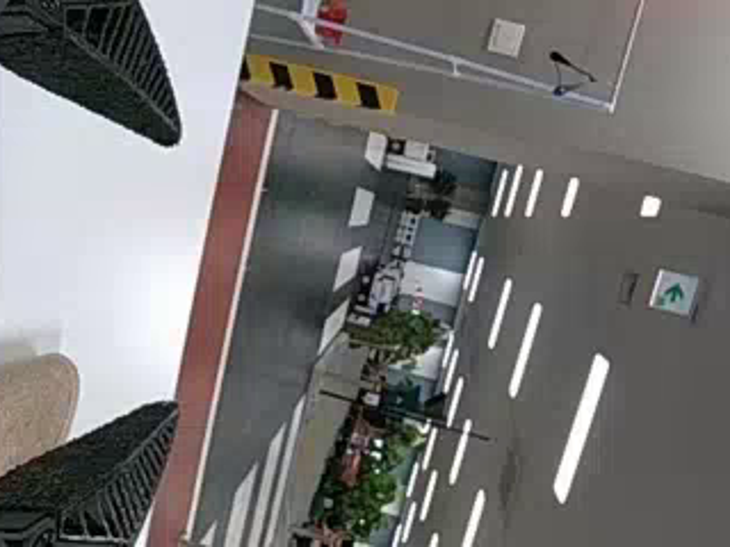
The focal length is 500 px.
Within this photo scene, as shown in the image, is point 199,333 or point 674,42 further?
point 199,333

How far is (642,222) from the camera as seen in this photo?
3.92m

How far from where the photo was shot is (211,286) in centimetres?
276.6

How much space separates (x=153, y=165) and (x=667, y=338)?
3.47 m

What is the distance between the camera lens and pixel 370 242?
30.688 feet

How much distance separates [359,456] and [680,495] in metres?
7.86

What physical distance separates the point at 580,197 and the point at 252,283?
4149 mm

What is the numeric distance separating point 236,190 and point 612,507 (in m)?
3.16

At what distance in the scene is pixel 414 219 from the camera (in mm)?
11656

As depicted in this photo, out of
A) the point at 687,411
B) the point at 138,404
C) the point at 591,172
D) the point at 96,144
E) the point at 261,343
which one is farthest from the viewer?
the point at 261,343

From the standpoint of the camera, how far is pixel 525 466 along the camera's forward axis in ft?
17.03

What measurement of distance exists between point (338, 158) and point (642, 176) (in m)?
3.33

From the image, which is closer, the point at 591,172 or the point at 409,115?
the point at 409,115

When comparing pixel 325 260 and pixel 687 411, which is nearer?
pixel 687 411

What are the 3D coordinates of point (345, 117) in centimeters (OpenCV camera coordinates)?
(-9.6, -78.2, 247.2)

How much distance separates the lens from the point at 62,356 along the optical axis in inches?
15.04

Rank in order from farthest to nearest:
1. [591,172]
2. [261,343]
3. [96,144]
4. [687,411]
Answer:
[261,343] → [687,411] → [591,172] → [96,144]

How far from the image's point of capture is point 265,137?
2935 millimetres

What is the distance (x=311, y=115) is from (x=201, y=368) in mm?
1594

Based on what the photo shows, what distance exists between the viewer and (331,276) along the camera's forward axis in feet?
21.01

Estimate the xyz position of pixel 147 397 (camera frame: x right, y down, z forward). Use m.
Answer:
(-0.236, 0.135, 0.541)

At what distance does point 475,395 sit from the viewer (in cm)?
853.9

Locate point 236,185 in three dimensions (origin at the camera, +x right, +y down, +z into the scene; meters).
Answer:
(-0.704, -0.481, 2.723)
